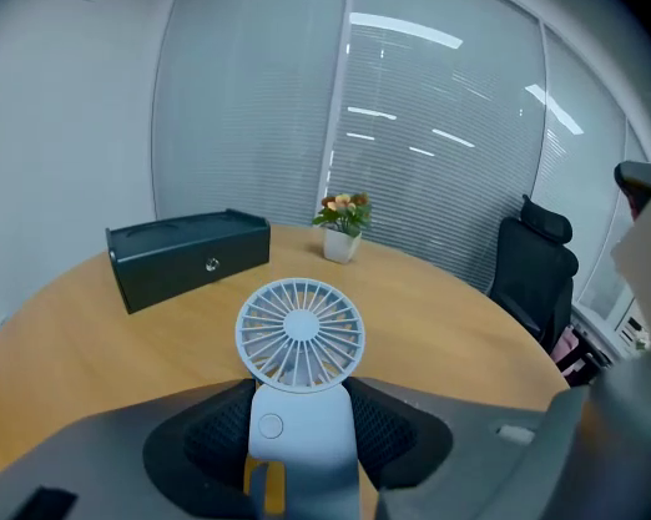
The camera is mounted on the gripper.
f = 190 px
The spot at pixel (284, 110) lies at roughly 769 millimeters from the camera.
Between the spot at pixel (419, 297) and the spot at pixel (313, 198), the one more in the foreground is the spot at pixel (419, 297).
The range from the camera to the spot at pixel (278, 155) is 854 millimeters.
